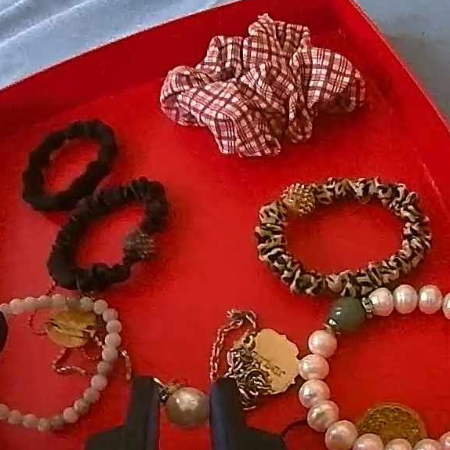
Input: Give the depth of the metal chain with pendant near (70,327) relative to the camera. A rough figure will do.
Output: Depth: 19 centimeters.
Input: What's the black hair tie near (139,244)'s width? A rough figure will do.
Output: Approximately 6 centimeters.
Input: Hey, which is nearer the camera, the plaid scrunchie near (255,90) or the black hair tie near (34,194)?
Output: I'd say the plaid scrunchie.
